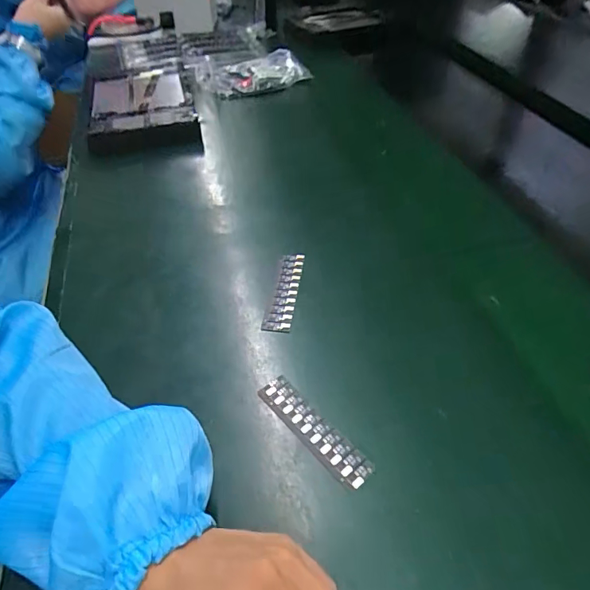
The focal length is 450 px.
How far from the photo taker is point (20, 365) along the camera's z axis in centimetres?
27.2

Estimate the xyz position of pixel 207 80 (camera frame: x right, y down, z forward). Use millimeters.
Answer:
(-132, -322, 674)

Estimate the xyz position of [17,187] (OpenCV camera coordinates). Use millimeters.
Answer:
(-374, -145, 599)

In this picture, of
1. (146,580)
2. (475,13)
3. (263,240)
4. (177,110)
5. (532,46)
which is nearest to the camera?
(146,580)

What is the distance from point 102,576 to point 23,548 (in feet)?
0.186

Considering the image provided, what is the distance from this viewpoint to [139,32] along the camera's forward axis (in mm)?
854

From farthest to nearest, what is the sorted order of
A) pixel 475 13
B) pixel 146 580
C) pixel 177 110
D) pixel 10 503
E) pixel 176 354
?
pixel 475 13
pixel 177 110
pixel 176 354
pixel 10 503
pixel 146 580

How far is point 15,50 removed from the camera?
572 millimetres

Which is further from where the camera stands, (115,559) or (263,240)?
(263,240)

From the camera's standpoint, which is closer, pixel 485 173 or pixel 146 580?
pixel 146 580

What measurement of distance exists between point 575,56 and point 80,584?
1.239 meters

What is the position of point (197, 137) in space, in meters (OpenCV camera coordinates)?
(-0.128, -0.207, 0.589)

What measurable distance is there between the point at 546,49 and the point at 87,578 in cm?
121.1

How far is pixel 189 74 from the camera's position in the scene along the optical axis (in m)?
0.714

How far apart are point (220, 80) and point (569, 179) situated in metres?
0.846

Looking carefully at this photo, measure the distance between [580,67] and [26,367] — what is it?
1210mm

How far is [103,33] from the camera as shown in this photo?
897mm

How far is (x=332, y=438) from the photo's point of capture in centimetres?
31.1

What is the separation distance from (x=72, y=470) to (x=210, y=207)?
1.127 ft

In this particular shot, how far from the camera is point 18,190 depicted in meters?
0.606

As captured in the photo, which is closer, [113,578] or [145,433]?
[113,578]

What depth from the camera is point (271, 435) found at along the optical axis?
1.046 feet

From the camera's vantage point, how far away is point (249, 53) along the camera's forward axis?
0.767 meters
